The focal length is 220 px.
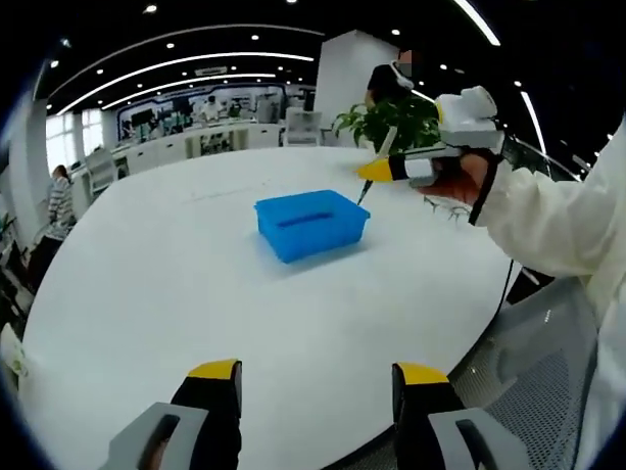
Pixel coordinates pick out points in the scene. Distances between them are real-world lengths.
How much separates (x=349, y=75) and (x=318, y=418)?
3.582m

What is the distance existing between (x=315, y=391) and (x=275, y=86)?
19.411 ft

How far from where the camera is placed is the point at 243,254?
0.323 meters

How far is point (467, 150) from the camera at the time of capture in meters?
0.180

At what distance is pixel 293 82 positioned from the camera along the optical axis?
4.539 m

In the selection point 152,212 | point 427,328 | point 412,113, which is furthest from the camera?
point 412,113

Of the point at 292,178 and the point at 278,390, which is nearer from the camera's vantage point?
the point at 278,390

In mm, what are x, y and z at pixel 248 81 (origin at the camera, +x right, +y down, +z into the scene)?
(-1598, -3854, 4182)

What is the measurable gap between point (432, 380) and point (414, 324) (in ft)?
0.605

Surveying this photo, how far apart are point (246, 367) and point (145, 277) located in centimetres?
22.3

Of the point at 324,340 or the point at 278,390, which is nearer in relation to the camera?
the point at 278,390

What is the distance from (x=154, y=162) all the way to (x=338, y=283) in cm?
266.3

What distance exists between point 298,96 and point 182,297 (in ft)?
19.230

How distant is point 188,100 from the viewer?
3.796 meters

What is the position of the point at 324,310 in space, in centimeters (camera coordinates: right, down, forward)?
(1.3, 9.0, 24.8)

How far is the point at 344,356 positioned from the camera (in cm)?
19.7

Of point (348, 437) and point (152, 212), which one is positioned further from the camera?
point (152, 212)

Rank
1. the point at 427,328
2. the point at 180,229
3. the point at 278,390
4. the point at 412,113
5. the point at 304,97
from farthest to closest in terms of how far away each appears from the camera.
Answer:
the point at 304,97
the point at 412,113
the point at 180,229
the point at 427,328
the point at 278,390

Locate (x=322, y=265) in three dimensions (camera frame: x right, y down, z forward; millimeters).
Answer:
(14, 45, 317)

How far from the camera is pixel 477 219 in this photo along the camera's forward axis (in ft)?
0.694

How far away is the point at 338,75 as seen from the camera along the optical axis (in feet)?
8.903

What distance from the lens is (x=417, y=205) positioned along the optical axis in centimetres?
57.0

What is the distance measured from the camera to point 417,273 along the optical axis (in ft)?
1.044
